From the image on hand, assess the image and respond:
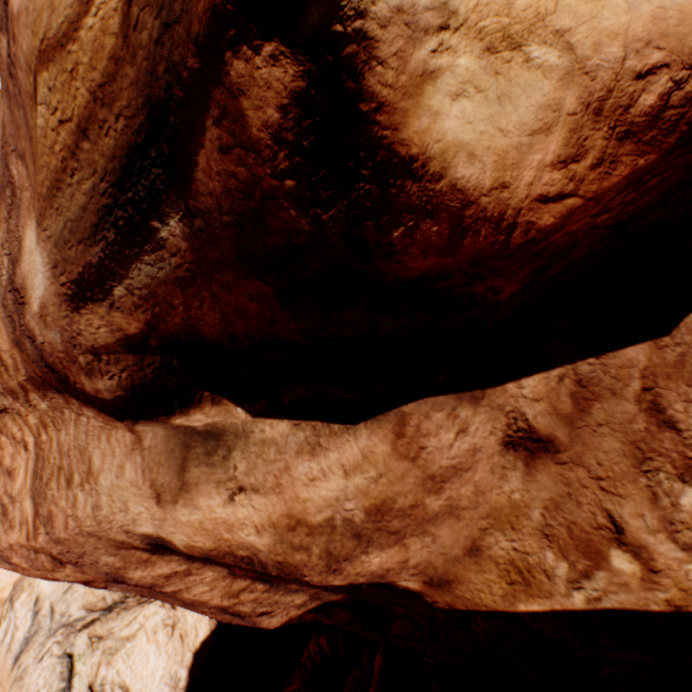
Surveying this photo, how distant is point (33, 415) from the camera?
4.76 metres

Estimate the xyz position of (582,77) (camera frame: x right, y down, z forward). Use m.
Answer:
(0.80, -0.91, 1.38)

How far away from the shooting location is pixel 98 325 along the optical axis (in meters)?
3.24

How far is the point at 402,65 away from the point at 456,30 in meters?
0.20

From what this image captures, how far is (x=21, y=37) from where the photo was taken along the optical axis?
9.87ft

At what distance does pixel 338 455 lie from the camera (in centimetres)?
357

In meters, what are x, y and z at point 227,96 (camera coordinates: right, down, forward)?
(-0.48, -1.01, 1.60)

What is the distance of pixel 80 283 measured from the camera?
3088 millimetres

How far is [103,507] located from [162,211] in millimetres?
3775

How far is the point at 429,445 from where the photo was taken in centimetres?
352

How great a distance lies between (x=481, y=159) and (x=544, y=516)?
3297mm

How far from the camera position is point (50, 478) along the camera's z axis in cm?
467

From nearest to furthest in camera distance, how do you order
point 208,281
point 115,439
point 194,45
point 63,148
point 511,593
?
point 194,45 < point 208,281 < point 63,148 < point 511,593 < point 115,439

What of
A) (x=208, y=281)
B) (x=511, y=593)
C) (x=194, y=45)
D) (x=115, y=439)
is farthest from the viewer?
(x=115, y=439)

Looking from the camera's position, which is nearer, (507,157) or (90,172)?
(507,157)

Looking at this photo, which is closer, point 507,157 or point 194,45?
point 507,157

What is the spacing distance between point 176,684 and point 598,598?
15677 millimetres

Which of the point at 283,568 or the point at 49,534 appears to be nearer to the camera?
the point at 283,568

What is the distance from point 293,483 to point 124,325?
2.04m

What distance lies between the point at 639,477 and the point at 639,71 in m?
3.05

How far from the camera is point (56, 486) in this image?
15.1 ft

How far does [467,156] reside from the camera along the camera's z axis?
1.56 metres

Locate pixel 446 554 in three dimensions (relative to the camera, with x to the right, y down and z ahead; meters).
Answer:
(0.95, 1.99, 3.72)
